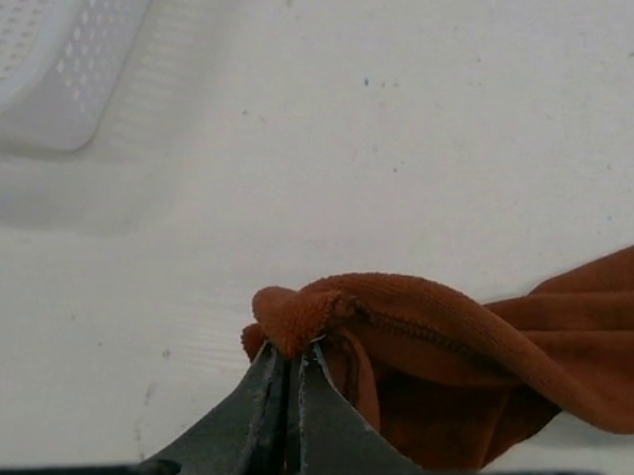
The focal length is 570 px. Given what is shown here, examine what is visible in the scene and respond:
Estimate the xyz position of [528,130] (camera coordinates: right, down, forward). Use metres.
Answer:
(0.122, -0.062, 0.327)

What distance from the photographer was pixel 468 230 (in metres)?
0.310

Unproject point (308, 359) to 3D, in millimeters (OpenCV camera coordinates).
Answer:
(-2, 28, 128)

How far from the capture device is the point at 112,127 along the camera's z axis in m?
0.365

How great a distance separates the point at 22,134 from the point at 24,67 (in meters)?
0.064

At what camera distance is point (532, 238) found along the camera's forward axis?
0.304 metres

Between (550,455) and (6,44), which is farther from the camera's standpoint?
(6,44)

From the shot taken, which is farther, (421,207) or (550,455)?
(421,207)

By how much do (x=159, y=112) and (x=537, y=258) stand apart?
24.4 centimetres

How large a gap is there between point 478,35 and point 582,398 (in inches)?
8.78

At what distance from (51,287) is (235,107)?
0.506 feet

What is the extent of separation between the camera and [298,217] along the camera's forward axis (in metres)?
0.326

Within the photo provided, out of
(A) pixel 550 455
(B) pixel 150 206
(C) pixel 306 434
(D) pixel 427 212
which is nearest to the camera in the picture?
(C) pixel 306 434

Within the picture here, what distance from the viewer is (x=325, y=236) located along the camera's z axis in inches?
12.59

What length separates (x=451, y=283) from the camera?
0.301m

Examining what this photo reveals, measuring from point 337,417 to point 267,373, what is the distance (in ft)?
0.090

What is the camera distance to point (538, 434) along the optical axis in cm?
26.7

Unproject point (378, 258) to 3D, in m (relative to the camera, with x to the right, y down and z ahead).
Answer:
(0.034, 0.012, 0.311)

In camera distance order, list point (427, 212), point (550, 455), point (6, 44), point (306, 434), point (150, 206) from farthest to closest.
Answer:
1. point (6, 44)
2. point (150, 206)
3. point (427, 212)
4. point (550, 455)
5. point (306, 434)

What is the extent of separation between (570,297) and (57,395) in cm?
27.4

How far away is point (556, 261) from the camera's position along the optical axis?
29.7cm

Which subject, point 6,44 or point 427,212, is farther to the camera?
point 6,44

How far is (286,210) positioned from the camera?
1.078ft
